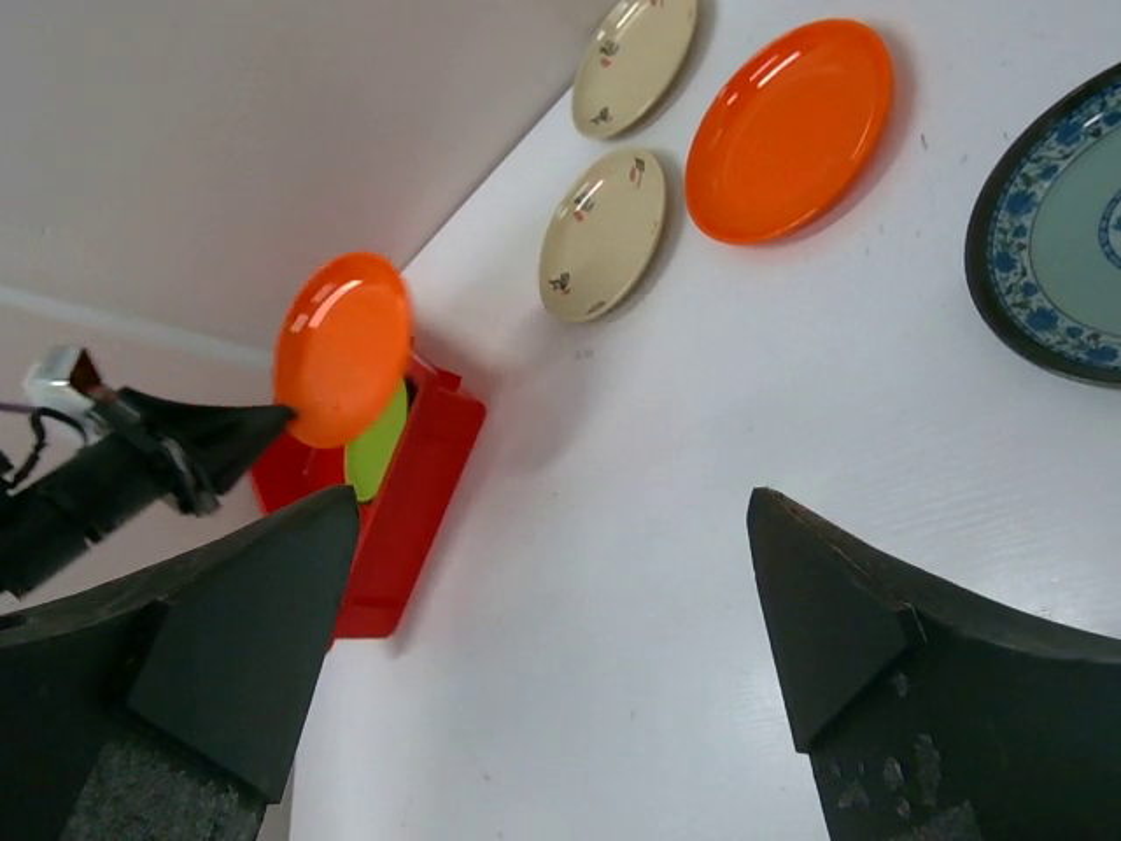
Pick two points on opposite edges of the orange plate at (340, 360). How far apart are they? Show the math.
Physical size ≈ 15.5 cm
Edge pixels: (306, 444), (378, 256)
Size in pixels = √((378 - 306)² + (444 - 256)²) = 201 px
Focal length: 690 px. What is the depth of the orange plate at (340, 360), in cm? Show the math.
Depth = focal length × physical size / size in pixels = 690 × 15.5 / 201 = 53.2 cm
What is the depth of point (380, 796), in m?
0.63
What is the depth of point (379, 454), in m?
0.75
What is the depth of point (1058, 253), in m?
0.31
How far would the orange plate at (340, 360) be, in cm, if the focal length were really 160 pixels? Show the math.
Depth = focal length × physical size / size in pixels = 160 × 15.5 / 201 = 12.3 cm
